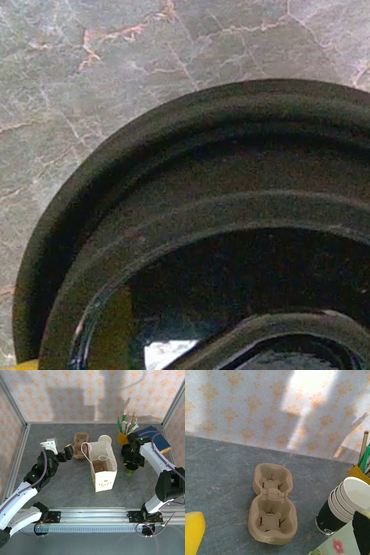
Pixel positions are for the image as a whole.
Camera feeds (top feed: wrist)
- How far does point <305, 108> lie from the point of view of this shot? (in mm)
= 82
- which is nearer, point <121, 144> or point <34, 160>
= point <121, 144>
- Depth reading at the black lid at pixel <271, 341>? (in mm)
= 82
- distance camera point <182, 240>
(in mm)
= 73
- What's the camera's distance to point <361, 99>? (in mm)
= 82
